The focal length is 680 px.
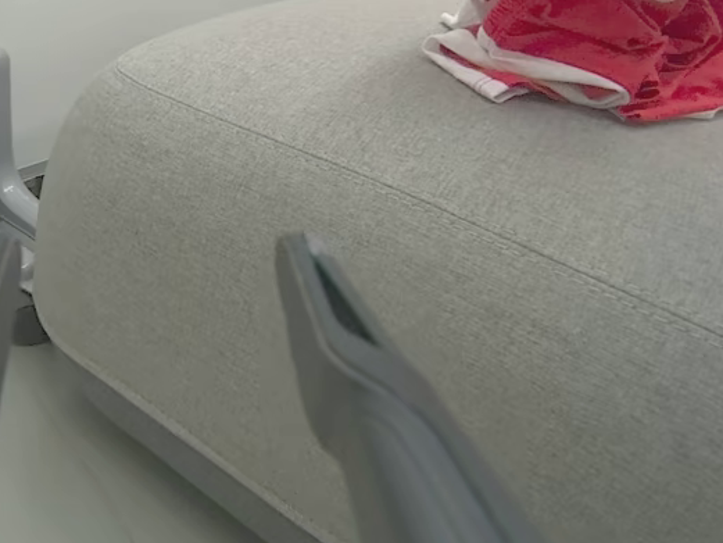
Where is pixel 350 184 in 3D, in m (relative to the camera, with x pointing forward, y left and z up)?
(0.361, 0.005, 0.045)

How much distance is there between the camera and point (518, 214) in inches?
13.76

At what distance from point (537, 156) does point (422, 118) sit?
61 millimetres

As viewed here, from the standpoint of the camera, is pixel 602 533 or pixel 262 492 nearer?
pixel 602 533

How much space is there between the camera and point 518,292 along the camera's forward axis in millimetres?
336

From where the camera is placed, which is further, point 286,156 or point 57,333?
point 57,333

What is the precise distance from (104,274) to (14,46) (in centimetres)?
38.1

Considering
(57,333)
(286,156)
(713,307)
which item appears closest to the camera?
(713,307)

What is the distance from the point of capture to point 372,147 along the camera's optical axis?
37.0 centimetres

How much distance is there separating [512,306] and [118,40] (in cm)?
66.5

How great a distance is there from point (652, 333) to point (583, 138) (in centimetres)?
12.2

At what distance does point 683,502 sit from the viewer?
325mm

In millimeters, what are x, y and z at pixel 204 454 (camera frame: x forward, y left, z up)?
(450, 102, -122)

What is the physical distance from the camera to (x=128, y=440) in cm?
58.3

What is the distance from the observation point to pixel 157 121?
395mm

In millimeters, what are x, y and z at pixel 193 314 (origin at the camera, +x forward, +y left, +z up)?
(407, 100, -27)

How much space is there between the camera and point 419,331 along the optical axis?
349 millimetres

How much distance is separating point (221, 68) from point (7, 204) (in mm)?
412

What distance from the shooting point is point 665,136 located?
421 mm

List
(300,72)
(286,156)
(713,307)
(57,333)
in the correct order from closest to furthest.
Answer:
1. (713,307)
2. (286,156)
3. (300,72)
4. (57,333)

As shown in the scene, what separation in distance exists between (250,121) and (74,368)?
26.1 cm

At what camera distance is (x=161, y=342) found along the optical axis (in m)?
0.43
